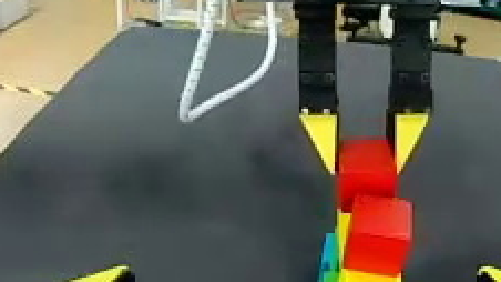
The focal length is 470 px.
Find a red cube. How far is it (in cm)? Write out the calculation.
Position in the image: (380, 232)
Edges: (373, 274), (386, 197)
Apparent span = √((386 - 373)² + (274 - 197)²) = 78 px
True span ≈ 4.0 cm
Distance = focal length · true span / apparent span = 470 · 4.0 / 78 = 24.1 cm
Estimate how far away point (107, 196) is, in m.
0.381
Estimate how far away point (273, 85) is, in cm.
60.7
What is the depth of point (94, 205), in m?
0.369
